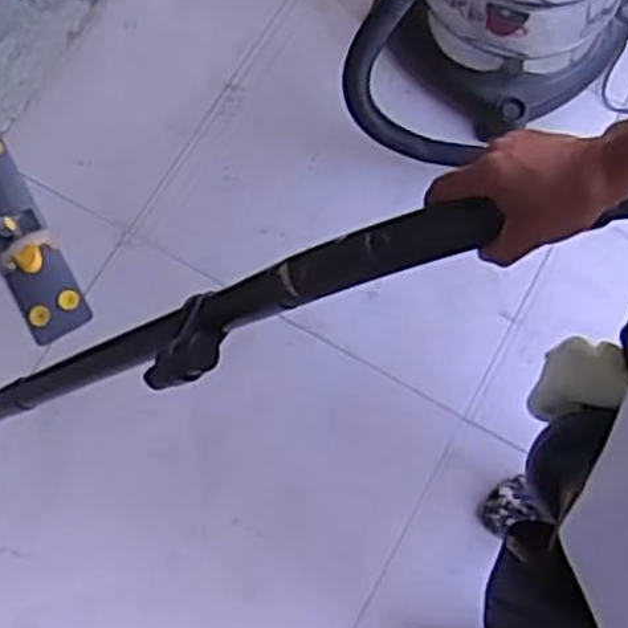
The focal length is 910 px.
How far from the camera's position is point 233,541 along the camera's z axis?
4.393ft

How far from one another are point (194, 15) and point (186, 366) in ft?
3.660

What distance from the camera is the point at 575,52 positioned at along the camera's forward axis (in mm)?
1424

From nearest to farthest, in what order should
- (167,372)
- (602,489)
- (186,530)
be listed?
1. (602,489)
2. (167,372)
3. (186,530)

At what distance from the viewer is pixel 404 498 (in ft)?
4.438

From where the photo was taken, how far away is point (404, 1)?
1188 millimetres

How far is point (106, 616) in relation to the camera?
51.46 inches

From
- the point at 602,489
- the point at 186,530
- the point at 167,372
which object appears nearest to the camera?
the point at 602,489

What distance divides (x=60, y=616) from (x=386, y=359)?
0.595 meters

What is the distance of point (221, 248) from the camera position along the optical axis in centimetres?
147.3

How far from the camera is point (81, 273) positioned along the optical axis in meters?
1.444

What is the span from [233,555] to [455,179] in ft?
2.950

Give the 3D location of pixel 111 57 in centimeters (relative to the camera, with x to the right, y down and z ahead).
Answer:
(-36.0, -45.7, 158.2)

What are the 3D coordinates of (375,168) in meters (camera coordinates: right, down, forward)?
(0.100, -0.239, 1.477)

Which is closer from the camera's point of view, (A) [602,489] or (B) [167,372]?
(A) [602,489]

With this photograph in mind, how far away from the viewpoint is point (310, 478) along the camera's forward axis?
1.364 meters

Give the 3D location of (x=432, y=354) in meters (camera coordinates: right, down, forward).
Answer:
(0.179, 0.059, 1.395)

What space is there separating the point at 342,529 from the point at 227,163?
61.6 centimetres

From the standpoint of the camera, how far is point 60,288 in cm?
143.8

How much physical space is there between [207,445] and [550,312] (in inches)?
21.95

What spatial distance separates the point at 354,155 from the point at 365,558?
632mm
